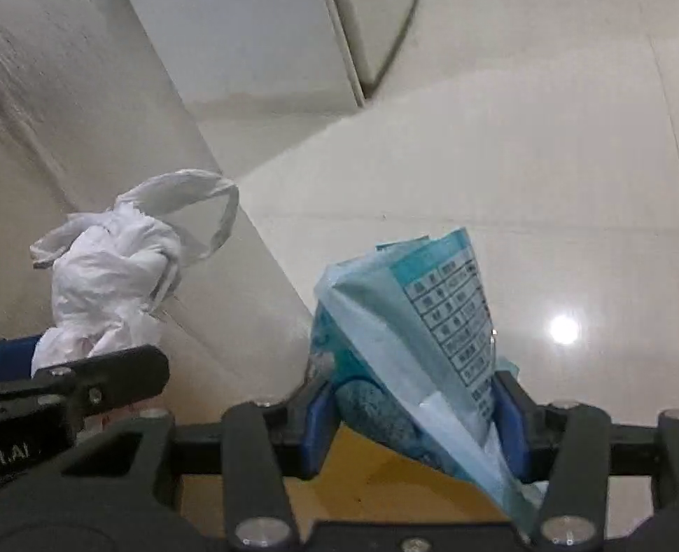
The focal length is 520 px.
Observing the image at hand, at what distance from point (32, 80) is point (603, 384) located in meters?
0.736

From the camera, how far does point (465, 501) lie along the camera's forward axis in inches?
23.10

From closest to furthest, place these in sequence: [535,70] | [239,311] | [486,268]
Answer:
[239,311] → [486,268] → [535,70]

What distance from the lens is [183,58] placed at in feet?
3.735

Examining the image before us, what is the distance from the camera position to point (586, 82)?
98.8cm

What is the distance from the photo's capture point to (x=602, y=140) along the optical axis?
2.904 feet

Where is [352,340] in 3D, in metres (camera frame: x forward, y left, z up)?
(0.120, -0.003, -0.015)

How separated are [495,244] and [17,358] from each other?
0.762 meters

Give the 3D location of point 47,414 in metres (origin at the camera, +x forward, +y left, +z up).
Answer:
(0.118, 0.078, -0.036)

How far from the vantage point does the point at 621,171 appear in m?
0.835

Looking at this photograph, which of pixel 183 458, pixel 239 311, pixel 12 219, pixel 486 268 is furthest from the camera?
pixel 486 268

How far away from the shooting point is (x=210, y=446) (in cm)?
9.2

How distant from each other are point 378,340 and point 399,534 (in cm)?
6.2

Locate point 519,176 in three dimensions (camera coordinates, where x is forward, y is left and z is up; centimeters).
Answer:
(89.8, -32.5, 18.2)

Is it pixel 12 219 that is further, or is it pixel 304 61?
pixel 304 61

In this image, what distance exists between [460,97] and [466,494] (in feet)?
2.689

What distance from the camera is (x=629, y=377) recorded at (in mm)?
640

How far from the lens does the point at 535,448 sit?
9.2 centimetres

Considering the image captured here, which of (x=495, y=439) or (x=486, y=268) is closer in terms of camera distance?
(x=495, y=439)

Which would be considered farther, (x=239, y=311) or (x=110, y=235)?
(x=239, y=311)

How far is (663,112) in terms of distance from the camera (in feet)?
2.887

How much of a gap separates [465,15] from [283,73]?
0.552 m

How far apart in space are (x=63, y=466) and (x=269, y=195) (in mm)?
1015
